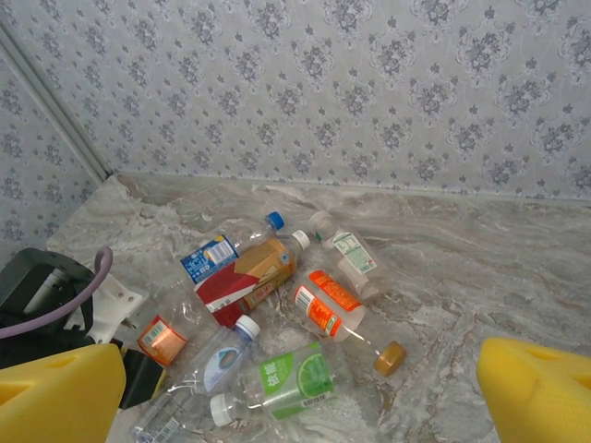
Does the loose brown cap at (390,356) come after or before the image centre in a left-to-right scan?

after

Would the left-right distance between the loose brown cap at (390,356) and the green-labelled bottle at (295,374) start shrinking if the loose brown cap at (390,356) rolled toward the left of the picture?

yes

